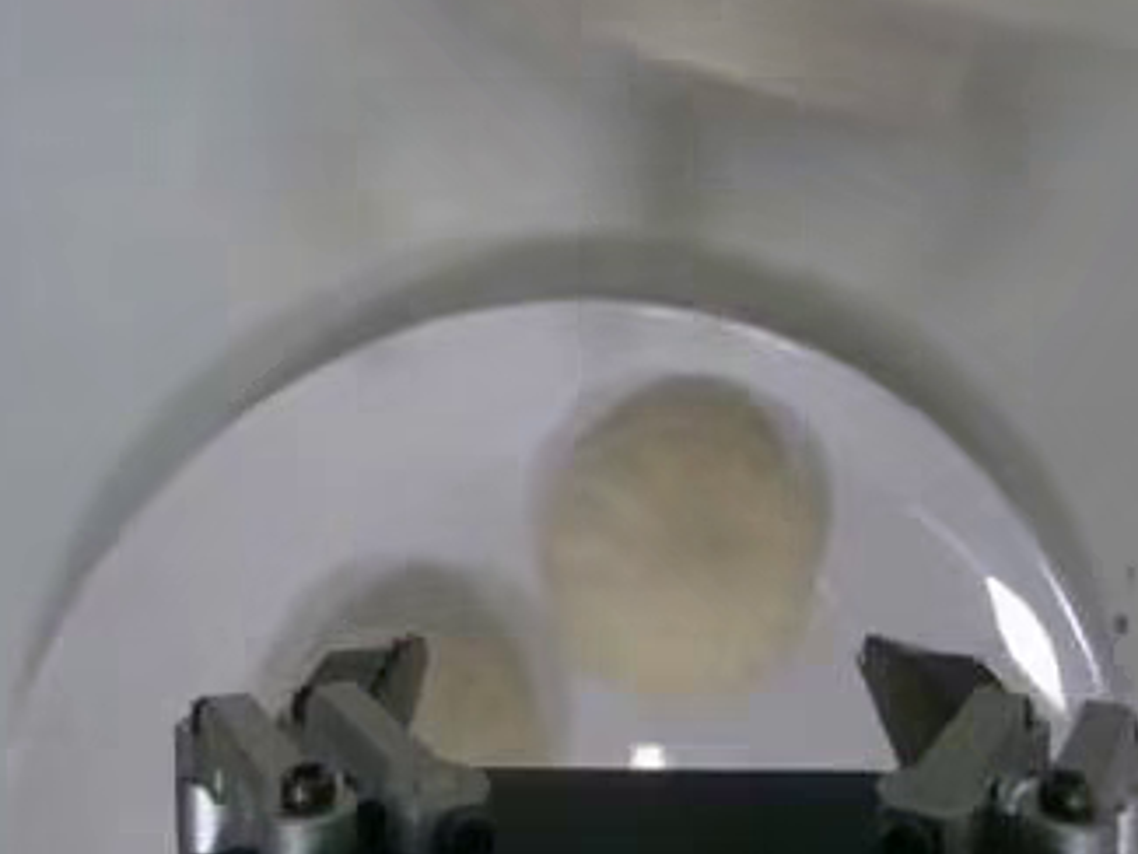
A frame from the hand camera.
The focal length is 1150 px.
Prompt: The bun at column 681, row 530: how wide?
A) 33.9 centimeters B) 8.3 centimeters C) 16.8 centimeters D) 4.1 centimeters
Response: B

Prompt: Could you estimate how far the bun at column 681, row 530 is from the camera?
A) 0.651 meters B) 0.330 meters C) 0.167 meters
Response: B

